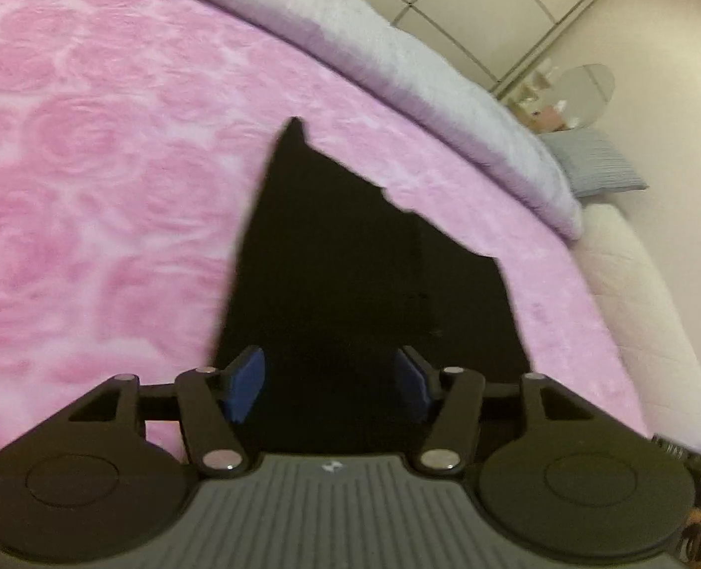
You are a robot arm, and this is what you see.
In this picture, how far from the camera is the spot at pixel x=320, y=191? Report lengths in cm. Approx. 37.9 cm
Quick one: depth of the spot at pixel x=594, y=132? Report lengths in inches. Approx. 50.7 in
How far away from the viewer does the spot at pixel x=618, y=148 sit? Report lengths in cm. Approx. 133.8 cm
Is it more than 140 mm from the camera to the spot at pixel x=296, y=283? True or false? True
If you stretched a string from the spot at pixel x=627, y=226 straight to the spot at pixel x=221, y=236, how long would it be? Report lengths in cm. Approx. 151.3 cm
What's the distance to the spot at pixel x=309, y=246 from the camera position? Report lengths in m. Approx. 0.315 m
